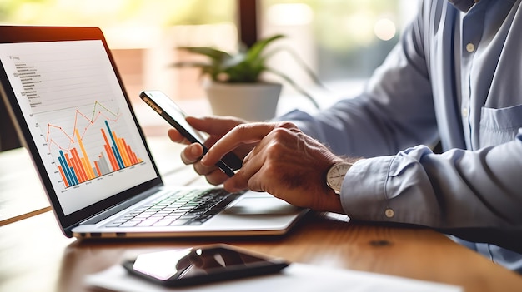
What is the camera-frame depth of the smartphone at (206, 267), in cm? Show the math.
Edge pixels: (135, 275), (277, 258)
Real size across the line of sight ~ 13.7 cm
Size in pixels = sqrt((277 - 135)**2 + (275 - 258)**2) = 143 px
Focal length ~ 590 px
Depth = focal length * real size / size in pixels = 590 * 13.7 / 143 = 56.5 cm
